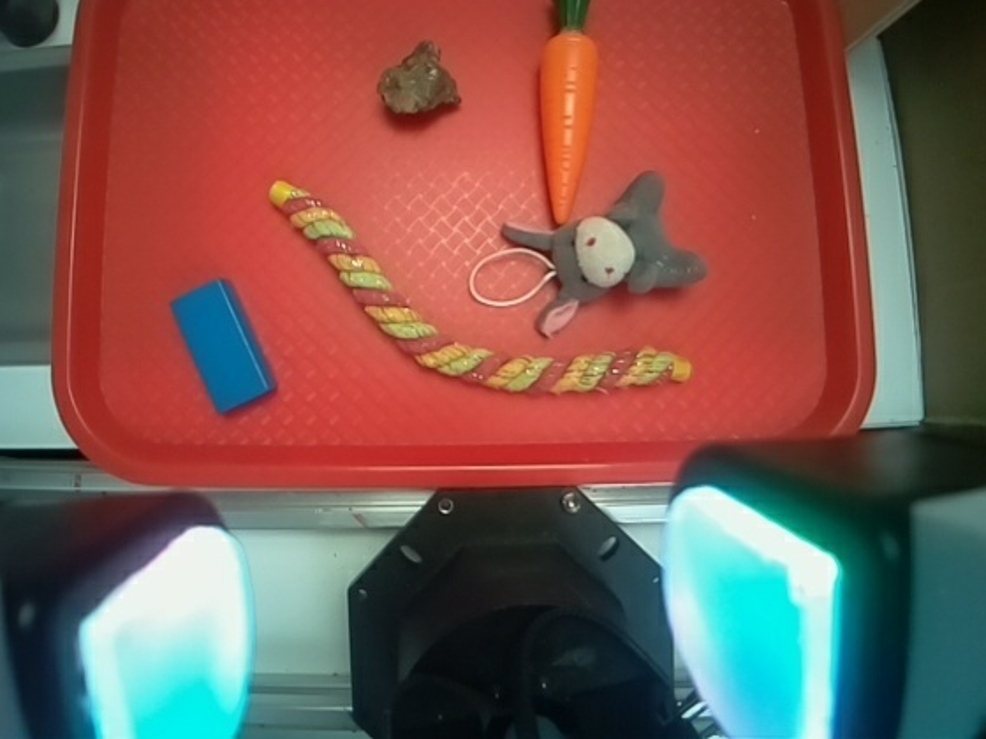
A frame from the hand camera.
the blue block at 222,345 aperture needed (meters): 0.03
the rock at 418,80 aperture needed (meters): 0.03
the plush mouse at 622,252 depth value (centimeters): 26
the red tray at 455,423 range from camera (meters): 0.29
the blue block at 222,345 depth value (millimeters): 281
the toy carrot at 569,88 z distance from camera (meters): 0.28
